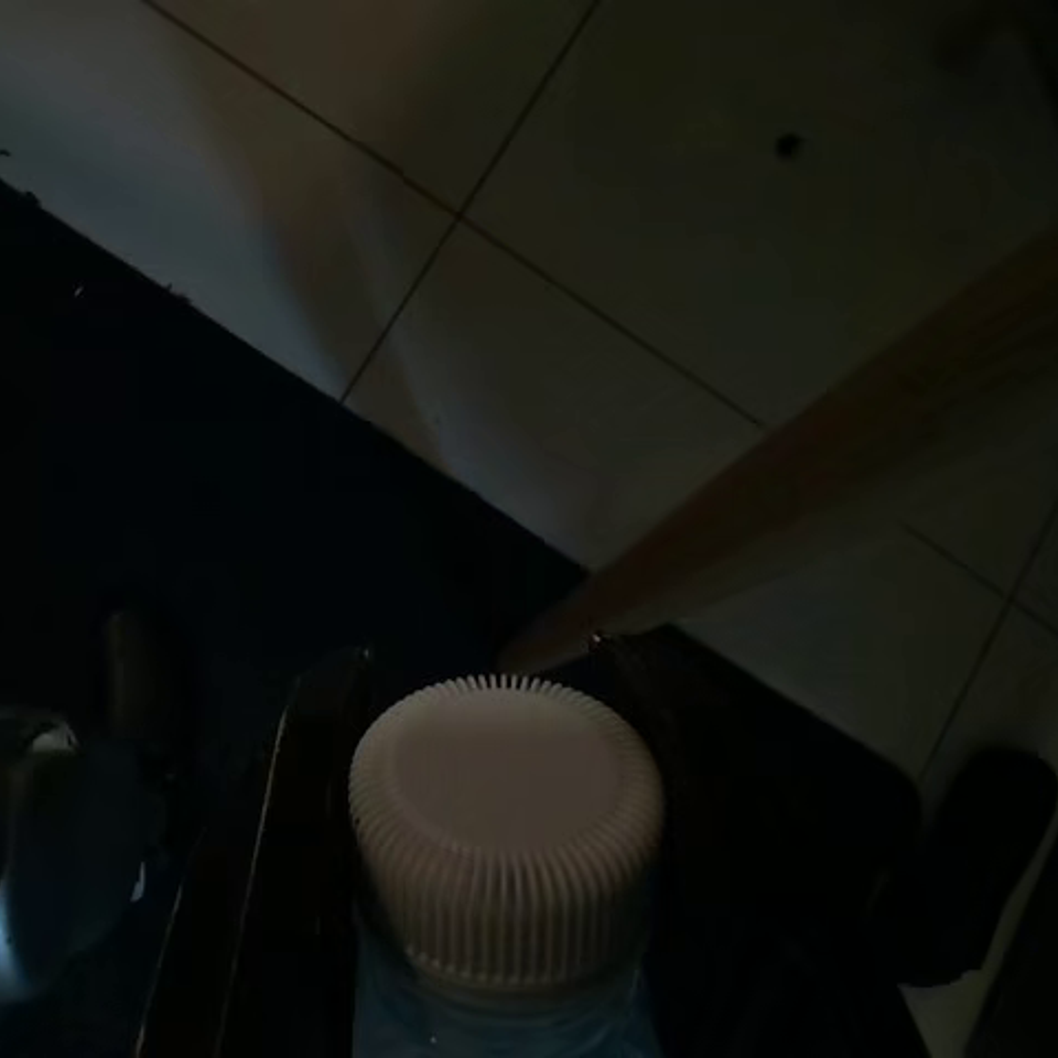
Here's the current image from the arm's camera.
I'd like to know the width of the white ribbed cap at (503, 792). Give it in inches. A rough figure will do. ~1 in
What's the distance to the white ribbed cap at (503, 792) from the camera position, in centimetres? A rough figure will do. ~7 cm
